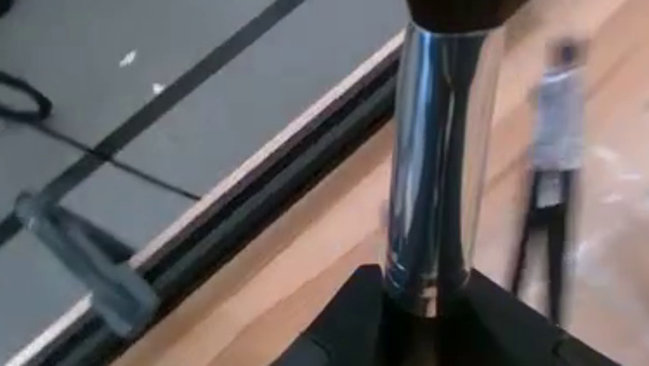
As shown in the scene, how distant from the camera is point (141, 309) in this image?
10.08 inches

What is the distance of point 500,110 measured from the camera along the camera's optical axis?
0.898 ft

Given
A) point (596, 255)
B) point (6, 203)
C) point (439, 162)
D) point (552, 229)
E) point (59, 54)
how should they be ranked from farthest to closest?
point (59, 54)
point (6, 203)
point (596, 255)
point (552, 229)
point (439, 162)

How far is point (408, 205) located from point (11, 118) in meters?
1.805

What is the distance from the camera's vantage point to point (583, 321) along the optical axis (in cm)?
21.8

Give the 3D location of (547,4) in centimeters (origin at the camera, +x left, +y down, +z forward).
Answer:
(-12.0, -9.6, 29.5)

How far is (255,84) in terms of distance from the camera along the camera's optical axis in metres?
1.459

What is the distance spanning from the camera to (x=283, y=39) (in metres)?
1.500

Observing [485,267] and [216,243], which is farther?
[216,243]

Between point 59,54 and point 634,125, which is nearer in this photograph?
point 634,125

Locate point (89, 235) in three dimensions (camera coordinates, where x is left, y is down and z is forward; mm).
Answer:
(115, 26, 286)

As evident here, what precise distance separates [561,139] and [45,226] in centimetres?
22.7

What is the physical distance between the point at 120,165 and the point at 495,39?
4.904 ft

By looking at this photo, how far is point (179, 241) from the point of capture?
27.6 centimetres

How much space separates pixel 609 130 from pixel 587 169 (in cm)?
2.3

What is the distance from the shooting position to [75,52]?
1700 mm

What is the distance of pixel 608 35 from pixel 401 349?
249mm

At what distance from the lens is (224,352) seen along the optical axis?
0.259 meters

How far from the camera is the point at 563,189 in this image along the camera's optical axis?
164 mm

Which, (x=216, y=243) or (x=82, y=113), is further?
(x=82, y=113)

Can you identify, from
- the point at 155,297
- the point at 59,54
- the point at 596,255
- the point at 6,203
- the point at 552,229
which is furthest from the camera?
the point at 59,54

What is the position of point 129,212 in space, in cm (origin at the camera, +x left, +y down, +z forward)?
(46.7, 7.2, 139.4)

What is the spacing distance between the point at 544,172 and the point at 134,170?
4.550 ft
